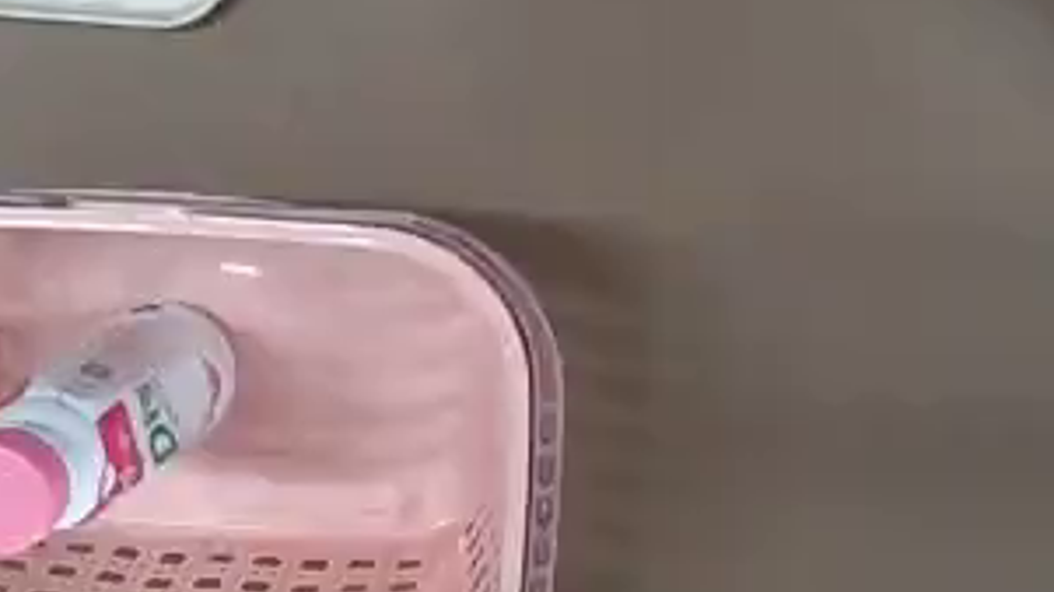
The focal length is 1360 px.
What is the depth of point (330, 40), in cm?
61.8
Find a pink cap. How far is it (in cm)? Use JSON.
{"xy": [5, 492], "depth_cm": 43.6}
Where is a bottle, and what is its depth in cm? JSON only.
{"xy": [145, 394], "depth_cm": 51.6}
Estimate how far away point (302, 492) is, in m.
0.648
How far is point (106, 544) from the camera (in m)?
0.636
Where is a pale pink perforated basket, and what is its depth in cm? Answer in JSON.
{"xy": [330, 579], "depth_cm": 61.5}
